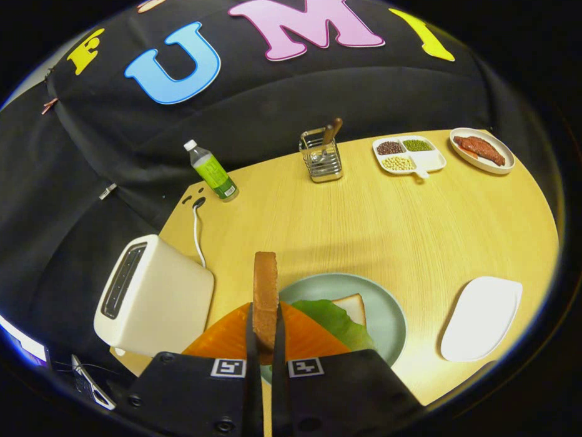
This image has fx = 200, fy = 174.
Query: How much further away from here is the wooden counter at (362, 222) than the pale green plate at (389, 309), in mm? Return JSON.
Result: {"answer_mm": 132}
Query: Tell me how far into the scene the metal utensil holder at (321, 155) sits, measured from the camera. Report lengths in mm. Return JSON.
Result: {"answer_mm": 410}
Query: If I'm looking through this camera, how far away is the green label at (211, 170), in mm? Return JSON.
Result: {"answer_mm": 487}
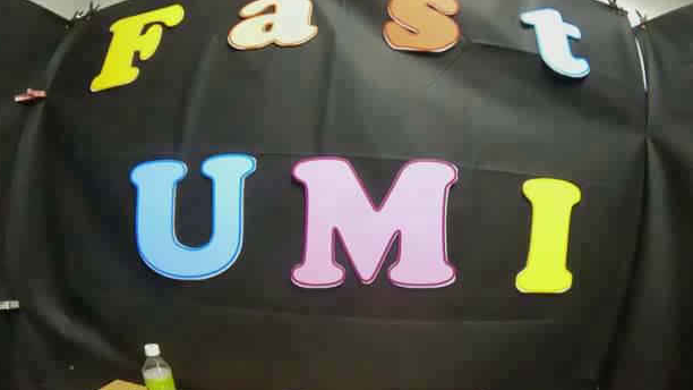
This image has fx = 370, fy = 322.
Query: How much further away from here is pixel (536, 8) than pixel (496, 356), in mm? Return JSON.
Result: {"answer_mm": 147}
Query: Tell me how far into the scene pixel (468, 312) sits, measured from the camera. Report lengths in mm. Return JSON.
Result: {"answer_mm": 765}
Query: If I'm looking through this camera, how far away is pixel (590, 83), in mm? Return JSON.
Result: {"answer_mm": 848}
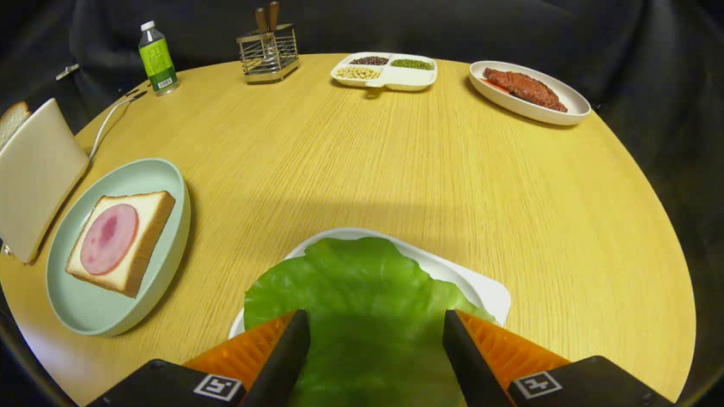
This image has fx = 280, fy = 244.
Query: How much further away from here is the bread at (144, 229) than the white tray at (488, 290), in mm? Return JSON.
Result: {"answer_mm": 32}
Query: Tell me how far into the scene pixel (201, 222) sits, measured from the camera. Report lengths in mm. Return JSON.
Result: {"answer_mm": 217}
Query: If I'm looking through this camera, how far away is the greens at (373, 329), in mm? Return JSON.
Result: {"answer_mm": 126}
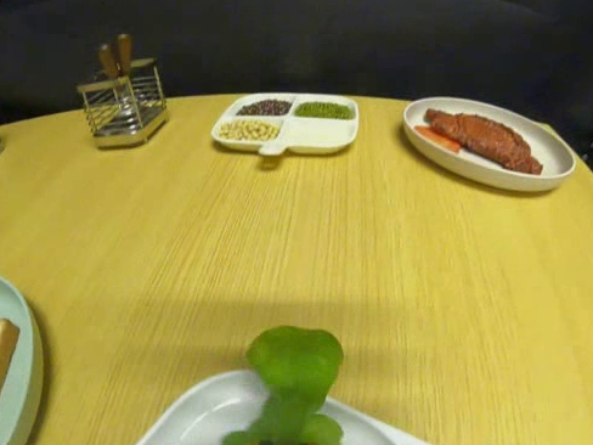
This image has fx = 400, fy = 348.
Query: Tell me how far into the scene pixel (571, 224) sits, measured from the camera. Report lengths in mm. Return JSON.
Result: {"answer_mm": 319}
Query: If I'm looking through this camera, how far away is the tabletop at (353, 252), in mm? Return JSON.
Result: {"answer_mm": 292}
